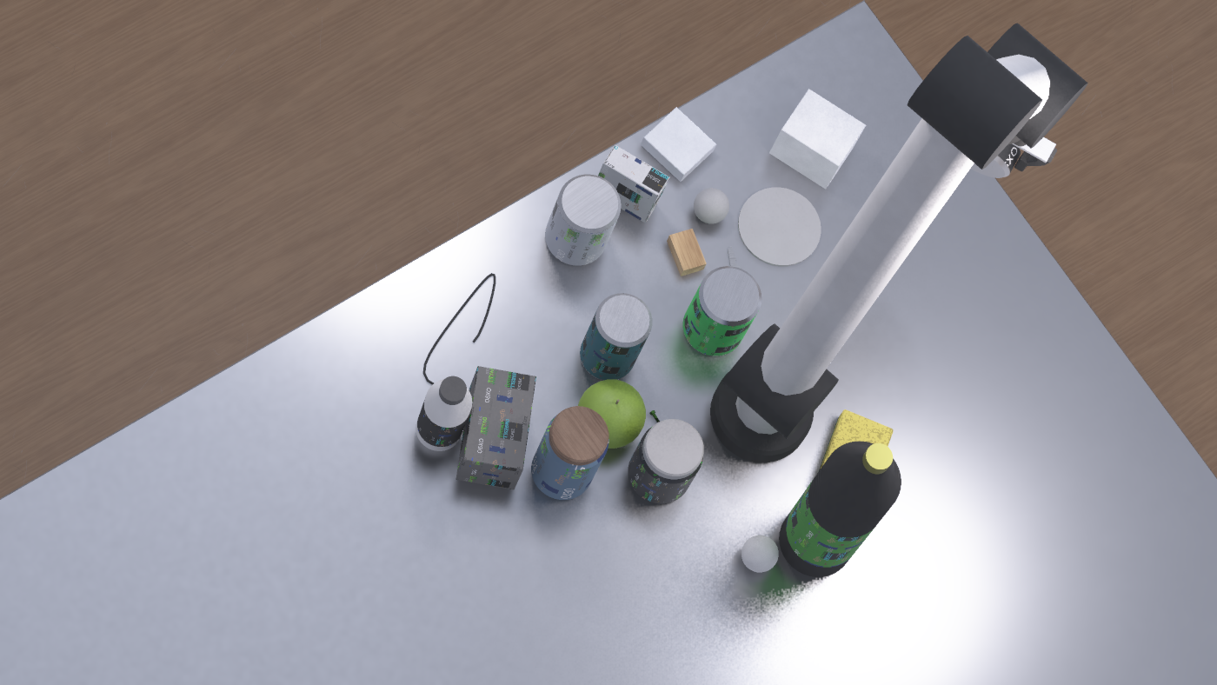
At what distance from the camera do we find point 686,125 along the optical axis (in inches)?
162.04

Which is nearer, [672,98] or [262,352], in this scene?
[262,352]

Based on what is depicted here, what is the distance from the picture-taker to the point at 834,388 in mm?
4053

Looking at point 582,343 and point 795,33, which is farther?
point 795,33

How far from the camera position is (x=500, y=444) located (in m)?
3.88

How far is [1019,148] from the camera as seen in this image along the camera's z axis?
3823 millimetres

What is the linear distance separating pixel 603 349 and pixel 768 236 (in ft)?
0.98

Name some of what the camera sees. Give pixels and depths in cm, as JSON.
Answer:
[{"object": "box", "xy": [496, 428], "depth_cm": 388.8}, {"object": "can", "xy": [582, 219], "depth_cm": 395.5}]

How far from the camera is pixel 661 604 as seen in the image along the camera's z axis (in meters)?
3.92

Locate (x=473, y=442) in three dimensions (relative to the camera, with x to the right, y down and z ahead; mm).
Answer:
(-153, 114, 3877)

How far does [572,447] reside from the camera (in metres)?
3.83

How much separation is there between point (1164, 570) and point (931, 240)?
484 millimetres

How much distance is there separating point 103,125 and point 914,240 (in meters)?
1.64

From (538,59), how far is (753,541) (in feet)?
4.09

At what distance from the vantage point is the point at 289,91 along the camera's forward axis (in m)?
4.88

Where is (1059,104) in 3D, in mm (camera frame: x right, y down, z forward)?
(466, -246, 3547)

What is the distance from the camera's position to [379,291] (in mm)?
4001
